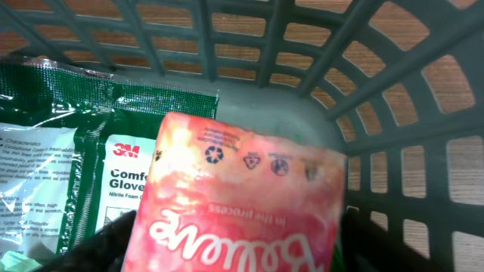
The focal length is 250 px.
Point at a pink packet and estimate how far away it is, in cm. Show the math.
Position in the image: (242, 188)
Opposite edges: (144, 190), (336, 235)
Size in pixels = sqrt((336 - 144)^2 + (235 - 190)^2) = 197 px
Real size ≈ 5.5 cm
Distance from the camera = focal length * real size / size in pixels = 250 * 5.5 / 197 = 7.0 cm
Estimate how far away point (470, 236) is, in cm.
7.9
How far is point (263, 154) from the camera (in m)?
0.070
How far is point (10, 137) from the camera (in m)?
0.153
